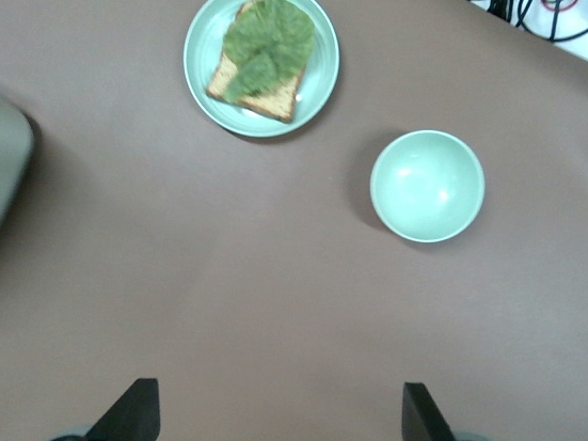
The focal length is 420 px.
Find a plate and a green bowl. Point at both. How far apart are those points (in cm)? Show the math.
Plate: pixel (208, 29), depth ≈ 53.7 cm
Green bowl: pixel (428, 176), depth ≈ 54.0 cm
Difference across the image ≈ 34.6 cm
Depth difference = 54.0 - 53.7 = 0.3 cm
Straight-line distance = √(difference across the image² + depth difference²) = √(34.6² + 0.3²) = 34.6 cm
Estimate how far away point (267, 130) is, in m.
0.54
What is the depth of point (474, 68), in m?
0.54
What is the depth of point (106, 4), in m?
0.55
